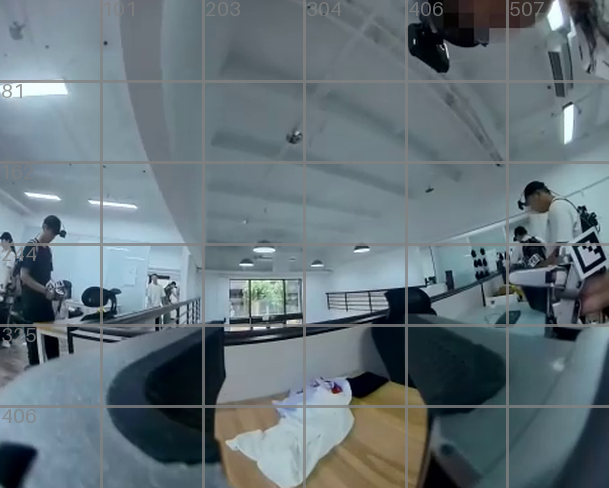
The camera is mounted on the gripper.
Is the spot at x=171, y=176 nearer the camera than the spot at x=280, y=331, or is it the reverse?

spot at x=280, y=331

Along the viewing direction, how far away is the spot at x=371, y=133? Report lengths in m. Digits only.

2.86

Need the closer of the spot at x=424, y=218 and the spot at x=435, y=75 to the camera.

spot at x=435, y=75

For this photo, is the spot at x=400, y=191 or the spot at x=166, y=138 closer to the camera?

spot at x=166, y=138

